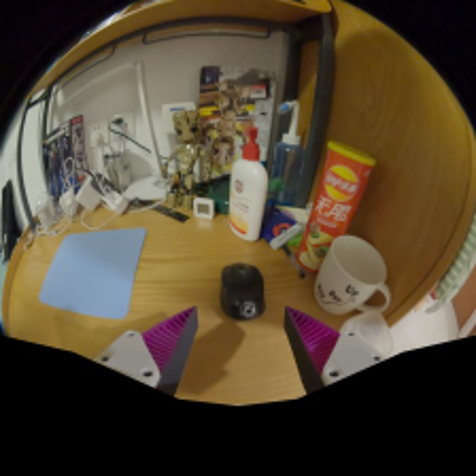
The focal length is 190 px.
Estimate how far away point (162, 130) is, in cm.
40.9
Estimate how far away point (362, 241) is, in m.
0.240
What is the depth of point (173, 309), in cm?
23.9
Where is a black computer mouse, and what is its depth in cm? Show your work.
Position in the image: (241, 285)
Endpoints: (222, 292), (262, 292)
Span in the image = 262 − 222 = 40 px
Actual span ≈ 5.2 cm
Distance = focal length × actual span ÷ span in the image = 190 × 5.2 ÷ 40 = 24.7 cm
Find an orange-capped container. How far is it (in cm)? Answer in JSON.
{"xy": [345, 173], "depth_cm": 18.9}
